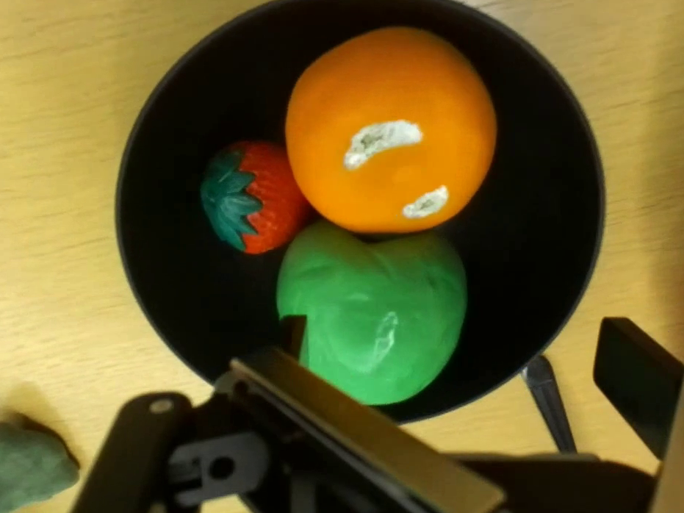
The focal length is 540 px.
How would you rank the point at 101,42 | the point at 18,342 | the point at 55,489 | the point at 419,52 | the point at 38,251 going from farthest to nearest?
the point at 55,489 > the point at 18,342 > the point at 38,251 > the point at 101,42 > the point at 419,52

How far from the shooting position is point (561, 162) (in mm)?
184

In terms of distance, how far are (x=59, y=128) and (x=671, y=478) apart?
25.3cm

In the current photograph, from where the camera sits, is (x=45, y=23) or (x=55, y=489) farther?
(x=55, y=489)

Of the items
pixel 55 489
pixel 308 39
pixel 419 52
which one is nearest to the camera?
pixel 419 52

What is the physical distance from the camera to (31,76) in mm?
229

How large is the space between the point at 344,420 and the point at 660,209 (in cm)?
23.3

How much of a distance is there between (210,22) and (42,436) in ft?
0.853

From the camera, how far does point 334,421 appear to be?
0.303 feet

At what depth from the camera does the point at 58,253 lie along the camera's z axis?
27.2 centimetres

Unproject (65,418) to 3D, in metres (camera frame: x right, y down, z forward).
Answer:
(-0.166, 0.098, 0.328)

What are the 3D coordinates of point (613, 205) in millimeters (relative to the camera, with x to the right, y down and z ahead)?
(132, -25, 258)

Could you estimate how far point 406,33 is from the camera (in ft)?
0.571

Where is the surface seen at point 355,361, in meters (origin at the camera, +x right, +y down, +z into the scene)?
(0.005, 0.038, 0.193)

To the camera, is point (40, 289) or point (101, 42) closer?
point (101, 42)

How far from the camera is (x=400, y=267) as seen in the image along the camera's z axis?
0.643ft

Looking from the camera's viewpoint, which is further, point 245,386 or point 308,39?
point 308,39

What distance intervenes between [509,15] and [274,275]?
153 mm

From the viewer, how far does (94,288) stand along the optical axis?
0.282 m

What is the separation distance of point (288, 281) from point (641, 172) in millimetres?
173

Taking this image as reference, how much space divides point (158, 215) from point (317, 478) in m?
0.142

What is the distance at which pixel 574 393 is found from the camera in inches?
12.47

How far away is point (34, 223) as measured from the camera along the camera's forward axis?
0.263 m
